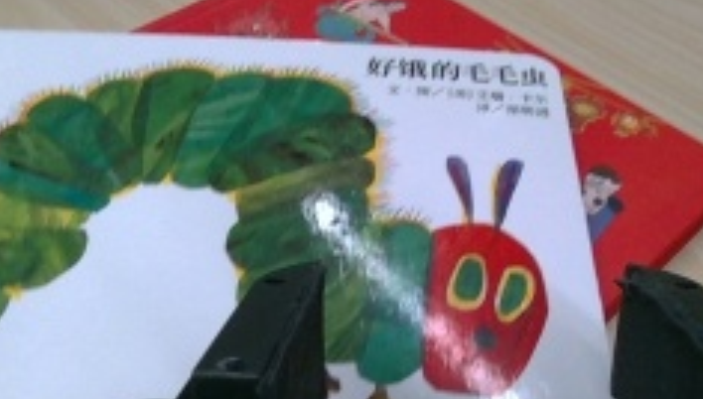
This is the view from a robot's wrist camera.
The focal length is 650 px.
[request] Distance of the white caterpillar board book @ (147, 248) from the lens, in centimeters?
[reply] 14.7 centimeters.
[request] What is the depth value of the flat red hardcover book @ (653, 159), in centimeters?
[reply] 17.8 centimeters.
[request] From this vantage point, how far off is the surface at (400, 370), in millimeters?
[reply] 125 millimeters.
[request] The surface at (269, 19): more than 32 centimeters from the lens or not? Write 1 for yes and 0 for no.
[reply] 0
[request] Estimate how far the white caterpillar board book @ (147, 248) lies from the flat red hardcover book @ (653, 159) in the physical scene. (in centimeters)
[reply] 13.6 centimeters.
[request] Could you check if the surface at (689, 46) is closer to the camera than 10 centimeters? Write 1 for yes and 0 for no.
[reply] 0
